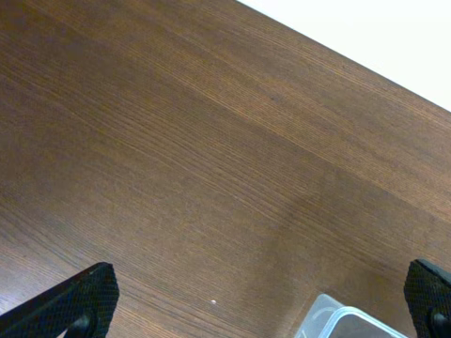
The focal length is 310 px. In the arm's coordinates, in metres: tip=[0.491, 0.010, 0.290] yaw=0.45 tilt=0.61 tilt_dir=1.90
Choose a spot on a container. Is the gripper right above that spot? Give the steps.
Container: pixel (334, 320)
Going straight down, the gripper lands at: (242, 231)
Gap right in the image ≈ 0.086 m
Gap up in the image ≈ -0.078 m
Image right, in the arm's axes = (cos(yaw), sin(yaw)) = (cos(0.45), sin(0.45)) = (0.900, 0.435)
Image up, in the arm's axes = (-sin(yaw), cos(yaw)) = (-0.435, 0.900)
Move = gap right × image right + gap up × image up = 0.086 × (0.900, 0.435) + (-0.078) × (-0.435, 0.900) = (0.111, -0.033) m
Target = tip + move = (0.491, 0.010) + (0.111, -0.033) = (0.602, -0.023) m
Distance to move = √(0.111² + (-0.033)²) = 0.116 m
Lined up (within 0.02 m)? 0.116 ≥ 0.02, so no
